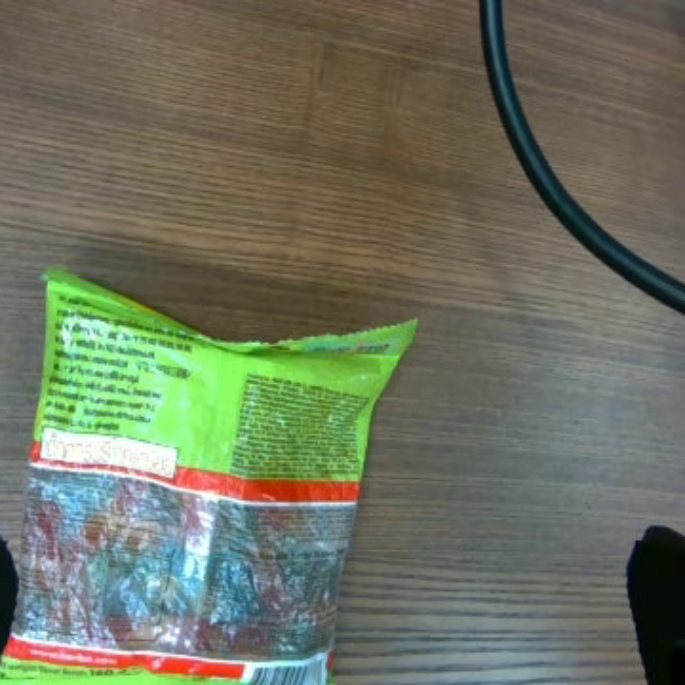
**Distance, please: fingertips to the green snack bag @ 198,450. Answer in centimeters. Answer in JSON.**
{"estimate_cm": 14.2}

